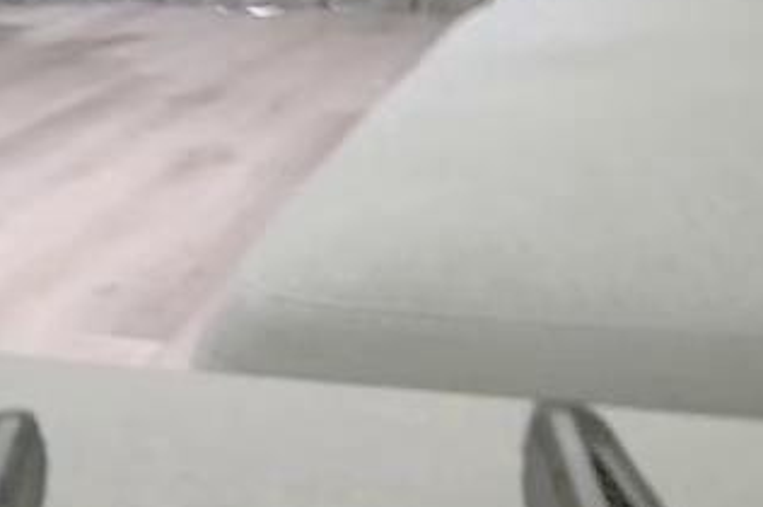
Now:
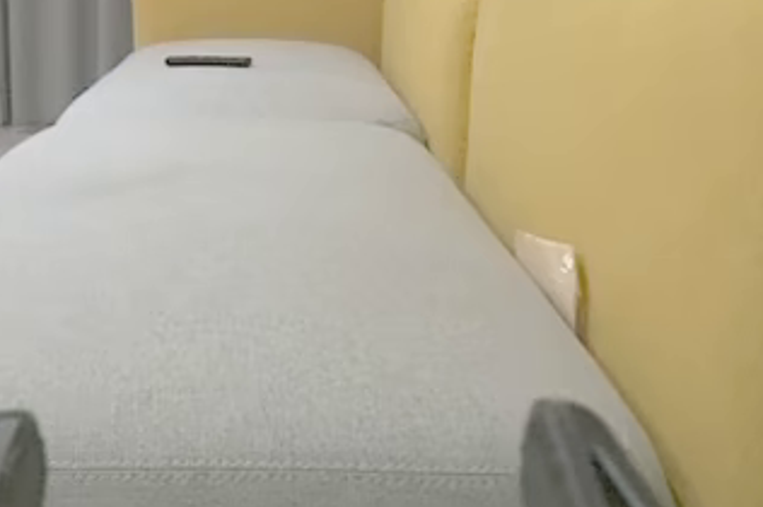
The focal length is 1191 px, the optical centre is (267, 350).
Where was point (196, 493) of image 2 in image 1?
[726, 362]
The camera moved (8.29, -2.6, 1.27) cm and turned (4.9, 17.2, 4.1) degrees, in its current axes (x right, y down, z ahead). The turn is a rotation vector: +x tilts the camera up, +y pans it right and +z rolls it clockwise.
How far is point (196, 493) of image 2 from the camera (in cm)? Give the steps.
In image 1: (726, 362)
Lens distortion: small
Without the rotation = (726, 362) rotated by (-4.9, -17.2, -4.1) degrees = (352, 442)
Disparity in x = 352 − 196 = 156 px
Pixels from centre = 352 − 267 = 85 px
Depth = (focal length × move right − pixels from centre × move ahead) ÷ disparity = (1191 × 8.29 − 85 × 1.27) ÷ 156 = (9873.39 − 107.95) ÷ 156 = 9765.44 ÷ 156 = 62.6 cm
